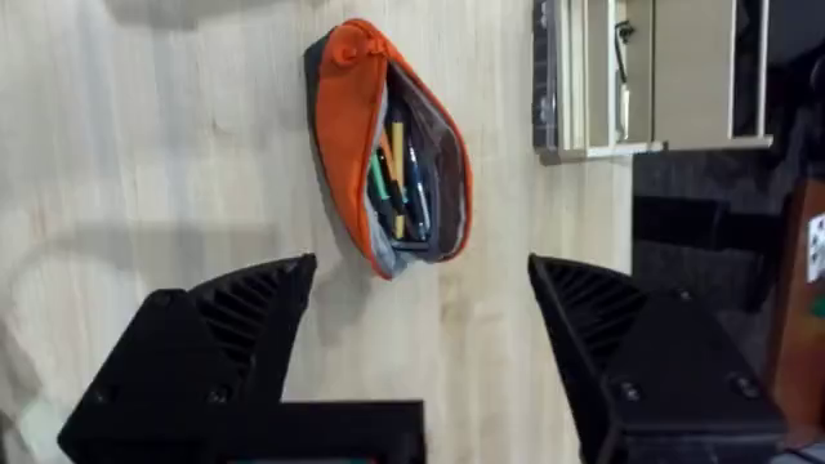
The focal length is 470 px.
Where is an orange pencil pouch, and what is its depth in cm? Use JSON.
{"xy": [353, 62], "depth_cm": 37.1}
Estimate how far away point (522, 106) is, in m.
0.550
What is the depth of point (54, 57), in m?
0.346
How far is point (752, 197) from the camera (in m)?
2.360
